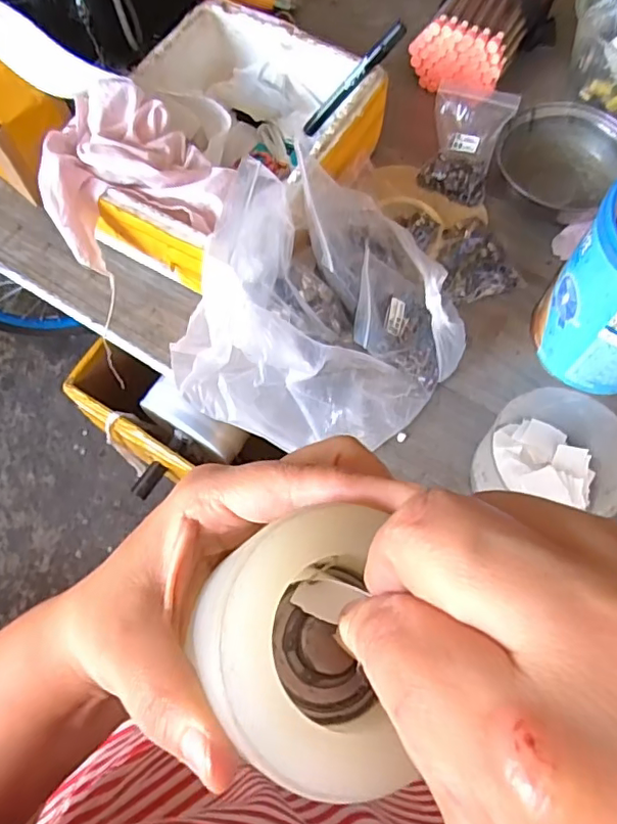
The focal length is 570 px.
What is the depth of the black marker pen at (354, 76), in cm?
59.6
